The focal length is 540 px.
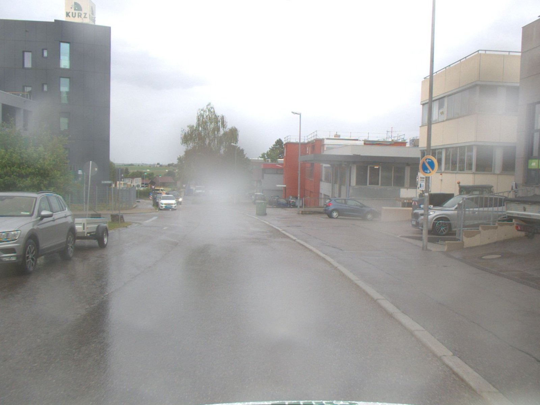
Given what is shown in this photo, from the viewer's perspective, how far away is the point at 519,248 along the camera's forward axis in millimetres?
14159

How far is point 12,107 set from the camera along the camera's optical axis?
2354 inches

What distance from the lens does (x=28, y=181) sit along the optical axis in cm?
1921

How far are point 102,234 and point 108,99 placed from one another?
55465 millimetres

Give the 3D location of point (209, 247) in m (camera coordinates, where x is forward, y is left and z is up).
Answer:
(17.12, 1.89, -1.35)

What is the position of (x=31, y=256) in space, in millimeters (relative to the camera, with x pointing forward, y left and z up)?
(11190, 4820, -1048)

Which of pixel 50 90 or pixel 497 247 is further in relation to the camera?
pixel 50 90

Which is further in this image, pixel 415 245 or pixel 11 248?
pixel 415 245

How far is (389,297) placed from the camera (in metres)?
8.30

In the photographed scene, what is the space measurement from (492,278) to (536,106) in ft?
58.1

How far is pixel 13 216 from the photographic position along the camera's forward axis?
10751 mm

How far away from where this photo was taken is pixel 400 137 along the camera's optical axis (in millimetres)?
74922

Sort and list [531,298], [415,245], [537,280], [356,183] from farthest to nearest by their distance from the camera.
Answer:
[356,183] > [415,245] > [537,280] > [531,298]

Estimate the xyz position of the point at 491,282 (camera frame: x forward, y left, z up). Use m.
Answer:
(9.93, -4.09, -1.40)

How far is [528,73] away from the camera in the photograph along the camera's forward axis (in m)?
24.9

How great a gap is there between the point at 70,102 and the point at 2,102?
10520mm

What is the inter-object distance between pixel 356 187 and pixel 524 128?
92.3 ft

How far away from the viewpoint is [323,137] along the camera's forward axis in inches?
2928

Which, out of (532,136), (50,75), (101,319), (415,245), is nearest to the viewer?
(101,319)

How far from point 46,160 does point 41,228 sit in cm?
1108

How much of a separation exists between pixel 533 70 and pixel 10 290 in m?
23.4

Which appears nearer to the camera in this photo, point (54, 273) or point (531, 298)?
point (531, 298)

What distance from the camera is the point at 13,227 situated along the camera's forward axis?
10706 mm
